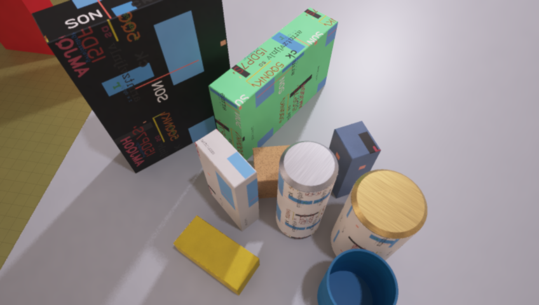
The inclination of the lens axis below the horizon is 58 degrees.
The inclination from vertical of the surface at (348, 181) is 0 degrees.
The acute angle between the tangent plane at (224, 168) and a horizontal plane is 0 degrees.
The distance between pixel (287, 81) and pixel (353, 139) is 11.4cm.
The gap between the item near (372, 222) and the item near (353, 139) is 2.7cm.
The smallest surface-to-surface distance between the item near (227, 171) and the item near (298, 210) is 2.0cm.
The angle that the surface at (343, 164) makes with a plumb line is 0 degrees.
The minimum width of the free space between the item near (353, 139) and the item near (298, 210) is 3.0cm.
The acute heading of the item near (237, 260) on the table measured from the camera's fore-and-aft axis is 56 degrees.
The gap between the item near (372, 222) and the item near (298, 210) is 1.7cm.
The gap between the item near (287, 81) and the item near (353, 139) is 8.7cm.
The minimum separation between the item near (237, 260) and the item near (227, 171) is 2.0cm.
